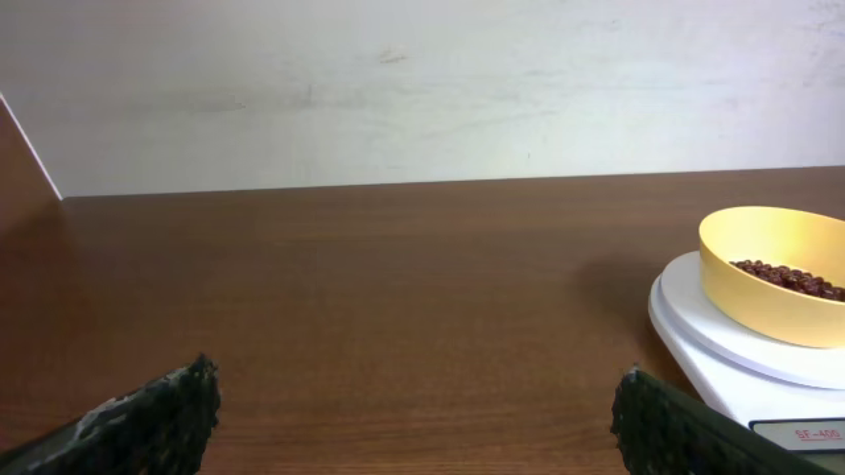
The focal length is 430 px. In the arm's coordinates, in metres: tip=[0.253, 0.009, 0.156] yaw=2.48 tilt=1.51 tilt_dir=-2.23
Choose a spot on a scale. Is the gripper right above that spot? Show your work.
Scale: at (770, 381)
Where the gripper would land: below the picture
Gap right in the picture ≈ 0.207 m
Gap up in the picture ≈ 0.120 m
Picture right, in the arm's axes = (cos(yaw), sin(yaw)) = (cos(2.48), sin(2.48)) = (-0.789, 0.614)
Picture up, in the arm's axes = (-sin(yaw), cos(yaw)) = (-0.614, -0.789)
Move = gap right × picture right + gap up × picture up = 0.207 × (-0.789, 0.614) + 0.120 × (-0.614, -0.789) = (-0.237, 0.032) m
Goal = tip + move = (0.253, 0.009) + (-0.237, 0.032) = (0.016, 0.041) m
Distance to move = √((-0.237)² + 0.032²) = 0.239 m
Lined up (within 0.02 m)? 0.239 ≥ 0.02, so no
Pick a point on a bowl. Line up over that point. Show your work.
Bowl: at (779, 236)
Where the gripper would land: below the picture
Gap right in the picture ≈ 0.271 m
Gap up in the picture ≈ 0.223 m
Picture right, in the arm's axes = (cos(yaw), sin(yaw)) = (cos(2.48), sin(2.48)) = (-0.789, 0.614)
Picture up, in the arm's axes = (-sin(yaw), cos(yaw)) = (-0.614, -0.789)
Move = gap right × picture right + gap up × picture up = 0.271 × (-0.789, 0.614) + 0.223 × (-0.614, -0.789) = (-0.351, -0.010) m
Goal = tip + move = (0.253, 0.009) + (-0.351, -0.010) = (-0.098, -0.001) m
Distance to move = √((-0.351)² + (-0.010)²) = 0.351 m
Lined up before moving (within 0.02 m)? 0.351 ≥ 0.02, so no
